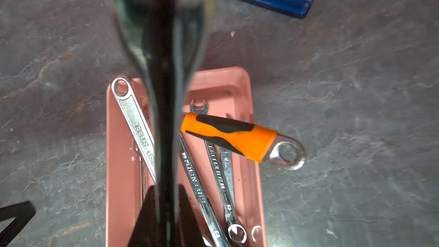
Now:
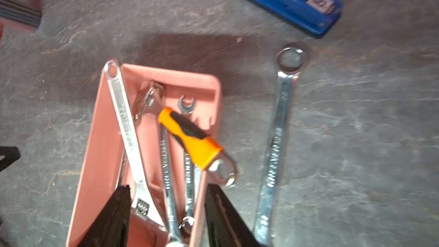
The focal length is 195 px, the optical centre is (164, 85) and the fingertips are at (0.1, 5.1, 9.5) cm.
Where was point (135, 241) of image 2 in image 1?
out of view
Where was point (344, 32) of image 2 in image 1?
[321, 9]
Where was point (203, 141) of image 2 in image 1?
[253, 132]
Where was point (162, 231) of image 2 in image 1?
out of view
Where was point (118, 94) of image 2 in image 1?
[131, 113]
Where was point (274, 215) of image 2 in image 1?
[313, 190]
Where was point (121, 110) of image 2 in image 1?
[138, 131]
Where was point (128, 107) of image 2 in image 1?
[146, 124]
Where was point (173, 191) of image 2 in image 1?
[210, 203]
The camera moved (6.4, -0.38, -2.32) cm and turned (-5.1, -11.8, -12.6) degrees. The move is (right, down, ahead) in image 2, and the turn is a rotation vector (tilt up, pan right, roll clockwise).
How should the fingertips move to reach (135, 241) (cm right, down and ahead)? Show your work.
In image 1: out of view, so can't triangulate
Depth ≈ 28.1 cm
Right of the camera ≈ -4.2 cm
Down from the camera ≈ 20.9 cm
From the fingertips = (right, down, depth) - fingertips = (-4.2, 20.9, 28.1) - (0.1, 5.1, 9.5) = (-4.3, 15.8, 18.6) cm
Between the fingers? no
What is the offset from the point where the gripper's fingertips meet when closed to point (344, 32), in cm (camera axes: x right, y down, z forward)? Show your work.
In image 1: (321, 9)
Lens distortion: small
Corrected for the turn = (321, 9) rotated by (5.1, 11.8, 12.6) degrees = (431, 19)
Shift in x = 431 - 344 = 87 px
Pixels from centre = 431 - 164 = 267 px
Depth = (focal length × move right - pixels from centre × move ahead) / shift = (195 × 6.4 - 267 × (-2.32)) / 87 = (1248 - (-619.44)) / 87 = 1867.44 / 87 = 21.5 cm
Right of the camera ≈ 19.9 cm
Down from the camera ≈ -5.5 cm
From the fingertips = (right, down, depth) - fingertips = (19.9, -5.5, 21.5) - (0.1, 5.1, 9.5) = (19.8, -10.6, 12.0) cm
Between the fingers? no
